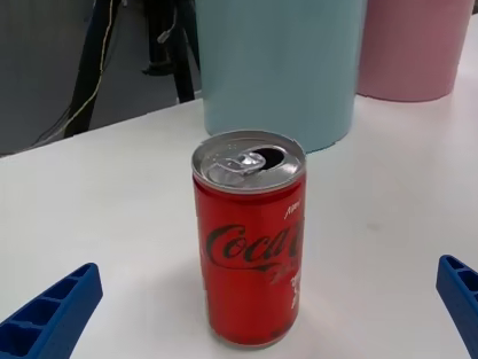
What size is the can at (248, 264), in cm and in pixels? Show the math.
Physical size ≈ 10.9 cm
Edges: (248, 131), (248, 345)
Size in pixels = 345 − 131 = 214 px
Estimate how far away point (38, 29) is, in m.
3.870
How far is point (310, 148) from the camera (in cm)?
40.8
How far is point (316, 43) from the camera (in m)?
0.354
